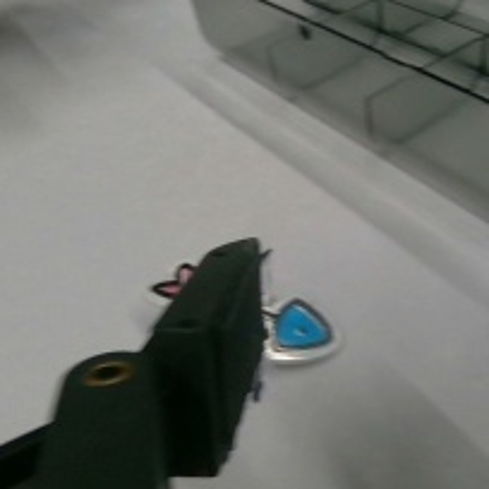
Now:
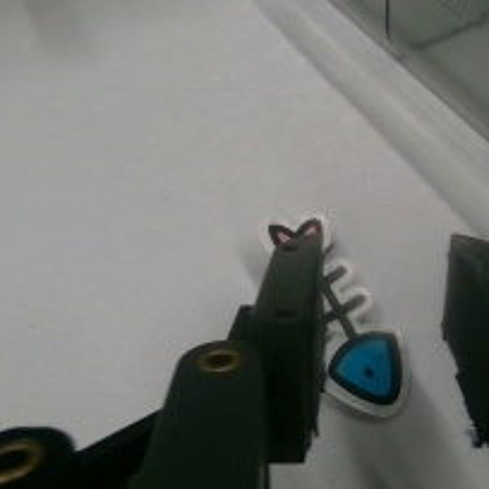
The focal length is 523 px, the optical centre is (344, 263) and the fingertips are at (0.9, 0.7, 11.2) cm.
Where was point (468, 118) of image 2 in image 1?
[349, 134]
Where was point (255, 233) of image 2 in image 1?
[181, 245]
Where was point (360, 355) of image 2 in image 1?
[290, 322]
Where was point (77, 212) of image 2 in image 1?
[26, 255]
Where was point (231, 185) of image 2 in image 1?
[158, 213]
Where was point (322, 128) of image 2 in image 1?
[230, 159]
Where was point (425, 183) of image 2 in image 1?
[318, 187]
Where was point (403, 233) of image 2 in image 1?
[303, 226]
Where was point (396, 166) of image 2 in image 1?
[293, 178]
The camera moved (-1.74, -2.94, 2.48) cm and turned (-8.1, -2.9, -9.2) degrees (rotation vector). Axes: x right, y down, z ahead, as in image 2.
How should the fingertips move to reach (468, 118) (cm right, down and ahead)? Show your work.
In image 1: (349, 134)
Lens distortion: small
Without the rotation = (349, 134) rotated by (8.1, 2.9, 9.2) degrees = (404, 57)
Parallax in x = 404 - 468 = -64 px
Pixels from centre = 404 - 344 = 60 px
Depth = (focal length * move right - pixels from centre * move ahead) / parallax = (523 * (-1.74) - 60 * 2.48) / (-64) = (-910.02 - 148.8) / (-64) = -1058.82 / (-64) = 16.5 cm
Right of the camera = (x - centre x) * depth / focal length = (468 - 344) * 16.5 / 523 = 3.9 cm
Down from the camera = (y - centre y) * depth / focal length = (118 - 263) * 16.5 / 523 = -4.6 cm
Offset = (right, down, depth) - fingertips = (3.9, -4.6, 16.5) - (0.9, 0.7, 11.2) = (3.0, -5.3, 5.3) cm
Between the fingers? no
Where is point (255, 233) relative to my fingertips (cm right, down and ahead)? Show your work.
In image 1: (181, 245)
Lens distortion: small
Without the rotation = (181, 245) rotated by (8.1, 2.9, 9.2) degrees = (218, 147)
Parallax in y = 147 - 233 = -86 px
Pixels from centre = 147 - 263 = -116 px
Depth = (focal length * move down - pixels from centre * move ahead) / parallax = (523 * (-2.94) - (-116) * 2.48) / (-86) = (-1537.62 - (-287.68)) / (-86) = -1249.94 / (-86) = 14.5 cm
Right of the camera = (x - centre x) * depth / focal length = (255 - 344) * 14.5 / 523 = -2.5 cm
Down from the camera = (y - centre y) * depth / focal length = (233 - 263) * 14.5 / 523 = -0.8 cm
Offset = (right, down, depth) - fingertips = (-2.5, -0.8, 14.5) - (0.9, 0.7, 11.2) = (-3.4, -1.5, 3.3) cm
Between the fingers? no
